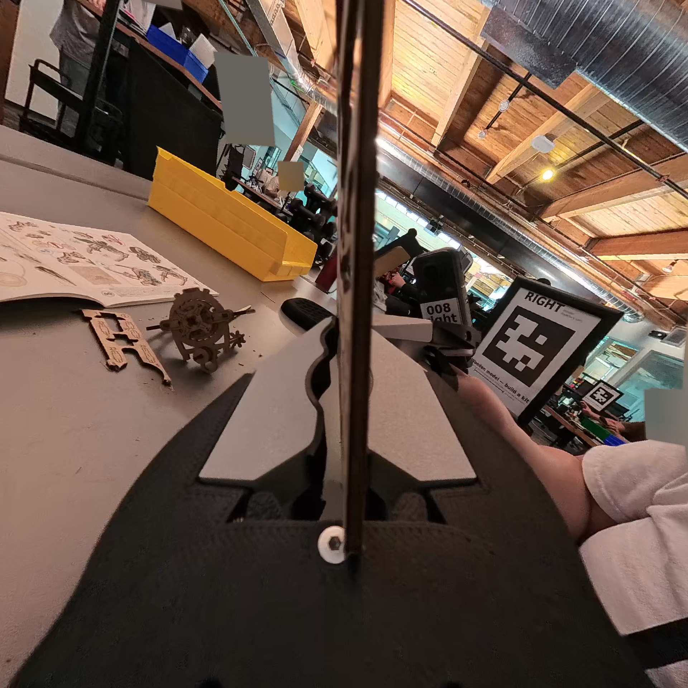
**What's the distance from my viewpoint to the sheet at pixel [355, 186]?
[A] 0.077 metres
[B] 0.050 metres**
[B]

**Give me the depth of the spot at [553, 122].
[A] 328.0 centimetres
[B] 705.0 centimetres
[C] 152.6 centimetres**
[A]

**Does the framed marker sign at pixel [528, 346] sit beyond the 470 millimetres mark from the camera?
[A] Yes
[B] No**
[A]

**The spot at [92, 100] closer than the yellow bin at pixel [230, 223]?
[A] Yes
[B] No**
[B]

